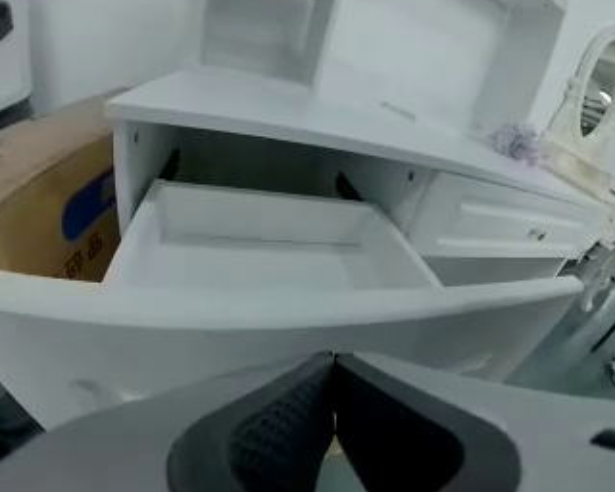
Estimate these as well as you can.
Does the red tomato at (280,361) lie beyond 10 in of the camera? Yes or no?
Not in the image
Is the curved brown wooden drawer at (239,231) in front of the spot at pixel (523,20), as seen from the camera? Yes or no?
Not in the image
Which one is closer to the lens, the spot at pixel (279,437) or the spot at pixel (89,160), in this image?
spot at pixel (279,437)
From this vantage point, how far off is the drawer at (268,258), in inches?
16.4
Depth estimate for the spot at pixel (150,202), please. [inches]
12.7
